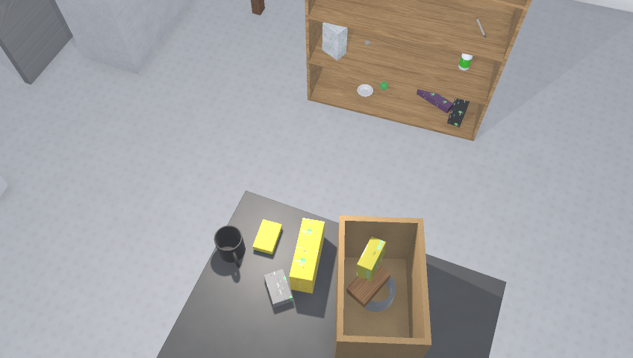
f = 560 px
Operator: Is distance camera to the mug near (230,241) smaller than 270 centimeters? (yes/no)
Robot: Yes.
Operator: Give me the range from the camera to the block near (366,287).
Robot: Approximately 136 centimeters.
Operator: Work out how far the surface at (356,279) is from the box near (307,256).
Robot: Approximately 14 centimeters.
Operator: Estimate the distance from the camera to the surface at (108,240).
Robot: Approximately 245 centimeters.
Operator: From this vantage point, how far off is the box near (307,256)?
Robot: Approximately 142 centimeters.
